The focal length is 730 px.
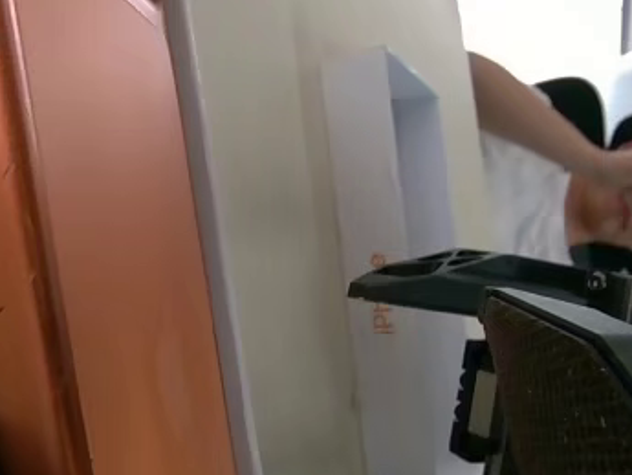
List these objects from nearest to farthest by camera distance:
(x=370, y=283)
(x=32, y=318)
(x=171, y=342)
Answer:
1. (x=32, y=318)
2. (x=171, y=342)
3. (x=370, y=283)

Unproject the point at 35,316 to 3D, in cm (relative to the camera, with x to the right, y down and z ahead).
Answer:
(-2.5, 0.7, 6.2)

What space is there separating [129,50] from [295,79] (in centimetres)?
17.4

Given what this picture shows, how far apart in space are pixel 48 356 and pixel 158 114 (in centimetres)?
6.3

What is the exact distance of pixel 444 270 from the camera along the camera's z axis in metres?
0.201

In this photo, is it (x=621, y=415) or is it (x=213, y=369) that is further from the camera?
(x=213, y=369)

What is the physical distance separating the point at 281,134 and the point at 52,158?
19.1cm

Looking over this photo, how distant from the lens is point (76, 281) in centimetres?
6.8

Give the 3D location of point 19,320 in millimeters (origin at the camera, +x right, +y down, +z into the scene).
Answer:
(-26, 7, 61)

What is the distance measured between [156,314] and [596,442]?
56 millimetres

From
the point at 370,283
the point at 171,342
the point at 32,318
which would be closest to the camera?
the point at 32,318

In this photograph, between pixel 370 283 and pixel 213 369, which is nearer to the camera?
pixel 213 369

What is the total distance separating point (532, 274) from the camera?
206 mm

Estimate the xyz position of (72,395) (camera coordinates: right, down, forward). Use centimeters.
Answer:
(-2.3, 1.5, 6.5)

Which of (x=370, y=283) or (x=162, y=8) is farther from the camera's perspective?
(x=370, y=283)

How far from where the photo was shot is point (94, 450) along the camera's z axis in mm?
68

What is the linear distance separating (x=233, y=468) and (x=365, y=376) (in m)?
0.163

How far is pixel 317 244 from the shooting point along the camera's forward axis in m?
0.274

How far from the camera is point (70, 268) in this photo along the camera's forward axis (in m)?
0.068

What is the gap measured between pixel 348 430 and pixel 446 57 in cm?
54.8

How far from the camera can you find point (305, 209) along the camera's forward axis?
0.267 meters

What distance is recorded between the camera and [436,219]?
14.44 inches

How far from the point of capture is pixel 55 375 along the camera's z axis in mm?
63
